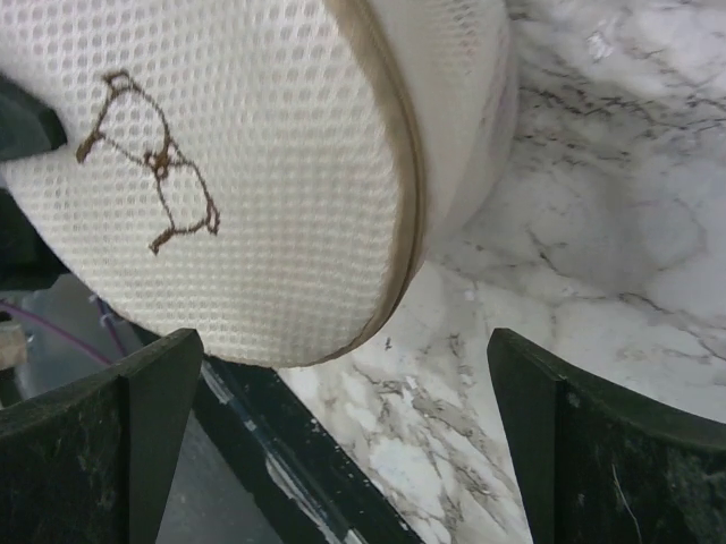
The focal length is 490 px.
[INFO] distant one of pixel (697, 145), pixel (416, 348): pixel (416, 348)
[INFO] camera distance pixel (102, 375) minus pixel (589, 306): -109 millimeters
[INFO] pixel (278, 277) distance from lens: 147 millimeters
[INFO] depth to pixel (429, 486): 289 millimeters
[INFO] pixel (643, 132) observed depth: 190 millimeters
